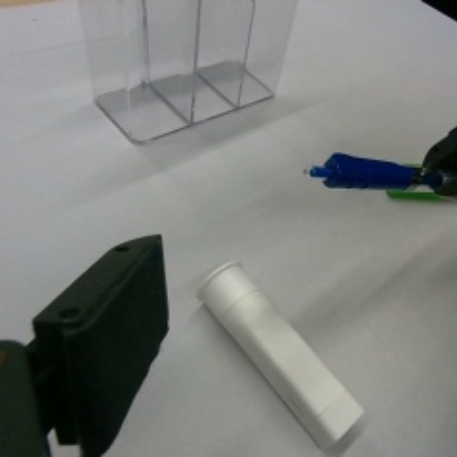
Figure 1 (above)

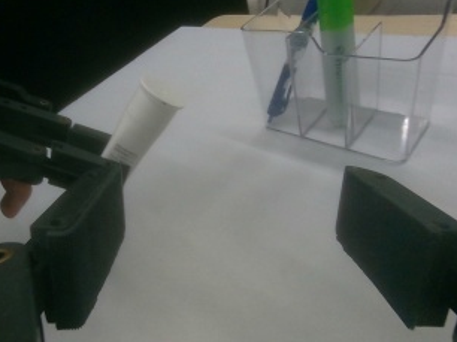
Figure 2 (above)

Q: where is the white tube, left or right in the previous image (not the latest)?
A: Right
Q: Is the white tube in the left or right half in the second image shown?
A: Left
